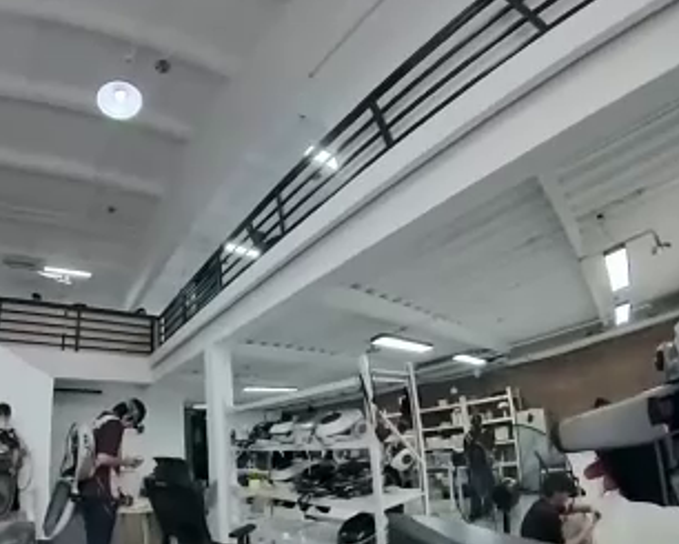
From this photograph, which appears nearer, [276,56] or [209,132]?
[276,56]

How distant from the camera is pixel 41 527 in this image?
179.2 centimetres

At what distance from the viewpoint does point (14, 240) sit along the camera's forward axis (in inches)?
212.16

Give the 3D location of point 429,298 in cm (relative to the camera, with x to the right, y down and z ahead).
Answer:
(104.8, 28.7, 407.3)

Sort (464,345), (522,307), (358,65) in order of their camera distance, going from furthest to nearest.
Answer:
(464,345), (522,307), (358,65)

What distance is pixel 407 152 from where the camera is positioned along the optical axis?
214.0 centimetres

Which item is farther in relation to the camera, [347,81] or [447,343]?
[447,343]

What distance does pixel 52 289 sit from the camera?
6864mm

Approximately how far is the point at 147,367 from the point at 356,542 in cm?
474.1

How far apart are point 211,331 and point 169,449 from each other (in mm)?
3894

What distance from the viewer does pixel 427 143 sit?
2.05 meters

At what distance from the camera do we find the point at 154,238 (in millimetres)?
6576

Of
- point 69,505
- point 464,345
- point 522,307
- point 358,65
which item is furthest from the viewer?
point 464,345

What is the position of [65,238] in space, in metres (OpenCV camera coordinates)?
(-6.022, -1.119, 6.059)

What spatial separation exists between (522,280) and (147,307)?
8223 mm

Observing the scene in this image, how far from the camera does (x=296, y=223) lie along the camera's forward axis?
11.063 ft

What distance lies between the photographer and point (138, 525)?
5.987 ft

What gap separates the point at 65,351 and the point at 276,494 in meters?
4.25

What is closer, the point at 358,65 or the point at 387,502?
the point at 387,502

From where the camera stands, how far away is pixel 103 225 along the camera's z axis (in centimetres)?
623.1

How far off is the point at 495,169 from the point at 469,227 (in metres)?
1.09

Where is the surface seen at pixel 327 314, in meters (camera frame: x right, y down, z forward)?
(-0.134, 0.495, 4.064)

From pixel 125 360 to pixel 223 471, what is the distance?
10.178 feet
